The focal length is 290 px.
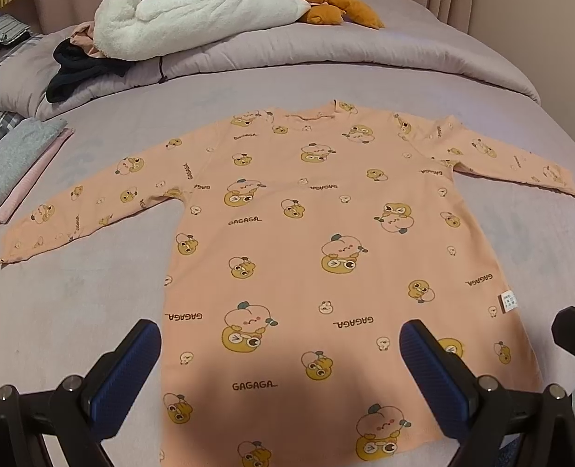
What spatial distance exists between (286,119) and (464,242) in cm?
28.4

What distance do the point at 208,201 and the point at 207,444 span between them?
0.231m

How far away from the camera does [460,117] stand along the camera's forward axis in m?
0.421

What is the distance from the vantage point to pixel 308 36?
1.641 feet

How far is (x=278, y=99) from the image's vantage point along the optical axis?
43.1 centimetres

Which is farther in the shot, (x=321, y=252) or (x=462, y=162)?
(x=462, y=162)

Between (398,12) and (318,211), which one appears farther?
(398,12)

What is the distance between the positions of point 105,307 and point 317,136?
0.321 metres

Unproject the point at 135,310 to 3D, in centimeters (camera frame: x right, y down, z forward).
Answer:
(-13.5, 6.7, 22.4)

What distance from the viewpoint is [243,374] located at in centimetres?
19.1

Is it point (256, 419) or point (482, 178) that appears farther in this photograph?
point (482, 178)

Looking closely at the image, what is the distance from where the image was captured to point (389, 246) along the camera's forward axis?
25.7 centimetres

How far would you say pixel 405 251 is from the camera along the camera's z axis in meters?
0.254

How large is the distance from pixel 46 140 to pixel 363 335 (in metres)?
0.576

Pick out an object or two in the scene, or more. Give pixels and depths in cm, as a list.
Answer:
- small peach long-sleeved shirt [310, 263]: 24.9 cm
- white plush toy [200, 3]: 40.2 cm
- rolled duvet [329, 54]: 51.1 cm

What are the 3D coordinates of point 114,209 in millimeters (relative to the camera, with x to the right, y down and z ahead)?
(-204, -29, 295)

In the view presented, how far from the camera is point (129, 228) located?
0.921 ft

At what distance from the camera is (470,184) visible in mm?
312
